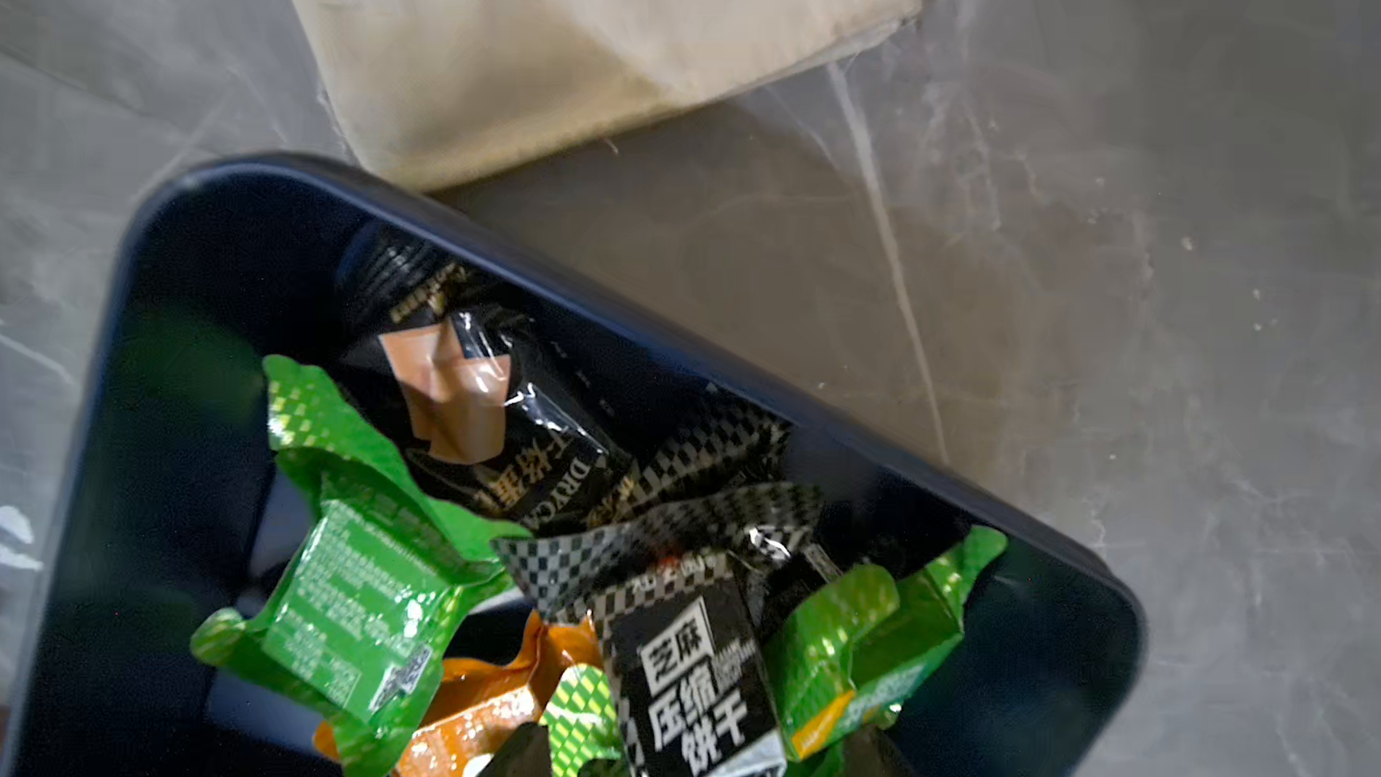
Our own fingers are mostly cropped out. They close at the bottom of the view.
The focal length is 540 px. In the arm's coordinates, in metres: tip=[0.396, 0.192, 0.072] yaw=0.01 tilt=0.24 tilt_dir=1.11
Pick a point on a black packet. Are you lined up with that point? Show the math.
Black packet: pixel (694, 693)
Where the gripper would land: (679, 678)
Gap right in the picture: about 0.003 m
Gap up in the picture: about -0.003 m
Picture right, in the arm's axes = (cos(yaw), sin(yaw)) = (cos(0.01), sin(0.01)) = (1.000, 0.010)
Picture up, in the arm's axes = (-sin(yaw), cos(yaw)) = (-0.010, 1.000)
Move = gap right * picture right + gap up * picture up = 0.003 * (1.000, 0.010) + (-0.003) * (-0.010, 1.000) = (0.003, -0.003) m
Goal = tip + move = (0.396, 0.192) + (0.003, -0.003) = (0.399, 0.189) m
Distance to move = sqrt(0.003^2 + (-0.003)^2) = 0.004 m
Lined up (within 0.02 m)? 0.004 < 0.02, so yes
